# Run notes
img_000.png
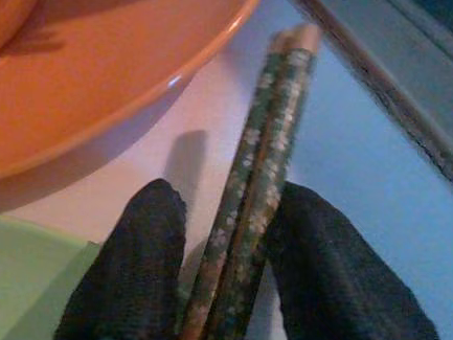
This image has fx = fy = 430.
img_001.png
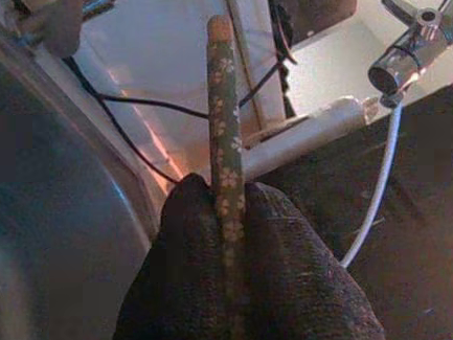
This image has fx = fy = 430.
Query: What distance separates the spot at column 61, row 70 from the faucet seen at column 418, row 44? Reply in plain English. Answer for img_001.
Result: I'd say 32.6cm.
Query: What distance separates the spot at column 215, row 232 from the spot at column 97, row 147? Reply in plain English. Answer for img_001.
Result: 41.0cm
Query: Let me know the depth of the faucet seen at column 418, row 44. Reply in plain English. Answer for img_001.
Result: 28.3cm.
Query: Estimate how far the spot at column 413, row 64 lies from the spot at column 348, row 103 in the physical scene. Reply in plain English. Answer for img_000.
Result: ~2.5cm
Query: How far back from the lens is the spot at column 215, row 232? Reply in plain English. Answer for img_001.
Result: Around 7.6cm.
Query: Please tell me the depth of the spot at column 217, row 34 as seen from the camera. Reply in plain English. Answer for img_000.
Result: Estimated at 11.8cm.
